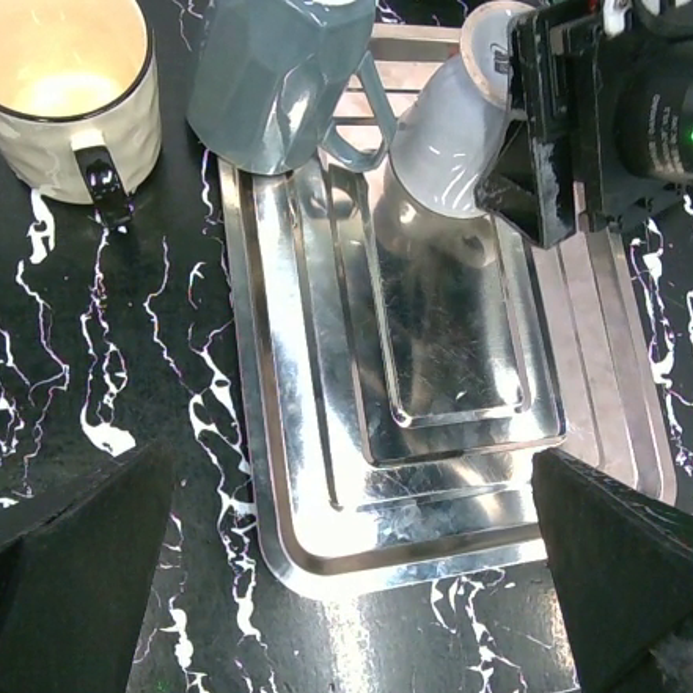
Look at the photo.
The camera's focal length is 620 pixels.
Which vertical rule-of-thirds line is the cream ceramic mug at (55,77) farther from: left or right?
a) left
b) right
b)
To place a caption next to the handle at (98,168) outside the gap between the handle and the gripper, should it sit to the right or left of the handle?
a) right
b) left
b)
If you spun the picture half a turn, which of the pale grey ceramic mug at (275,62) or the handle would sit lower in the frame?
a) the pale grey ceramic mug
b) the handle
a)
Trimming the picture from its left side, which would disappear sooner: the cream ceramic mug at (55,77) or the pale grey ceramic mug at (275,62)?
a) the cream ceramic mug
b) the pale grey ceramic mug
a)
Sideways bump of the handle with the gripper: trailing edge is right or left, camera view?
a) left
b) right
b)
